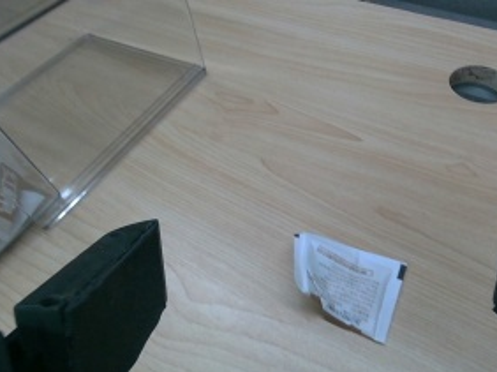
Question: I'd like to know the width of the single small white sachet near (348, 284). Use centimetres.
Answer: It's about 6.0 cm across.

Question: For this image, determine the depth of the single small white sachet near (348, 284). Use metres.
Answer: Depth: 0.214 m.

